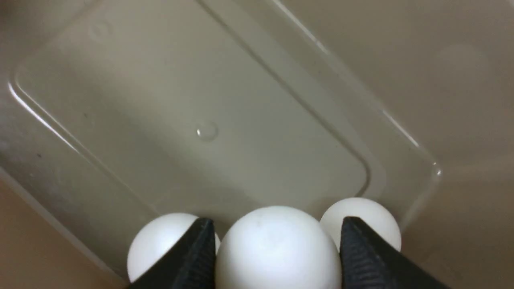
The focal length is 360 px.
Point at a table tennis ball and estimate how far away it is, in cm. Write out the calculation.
Position in the image: (277, 253)
Endpoints: (220, 247), (335, 247)
Size in the image = 335 - 220 = 115 px
Actual size: about 3.5 cm
Depth = focal length * actual size / size in the image = 360 * 3.5 / 115 = 11.0 cm
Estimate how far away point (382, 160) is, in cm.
21.3
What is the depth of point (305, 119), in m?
0.205
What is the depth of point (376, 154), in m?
0.213
